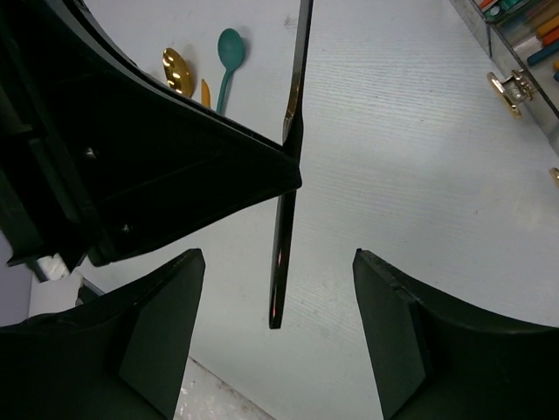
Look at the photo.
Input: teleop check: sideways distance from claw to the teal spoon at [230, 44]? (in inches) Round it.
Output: Left 2 inches
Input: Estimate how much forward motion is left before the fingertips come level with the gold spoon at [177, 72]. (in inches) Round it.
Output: Roughly 13 inches
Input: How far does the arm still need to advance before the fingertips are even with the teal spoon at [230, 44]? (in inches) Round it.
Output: Roughly 13 inches
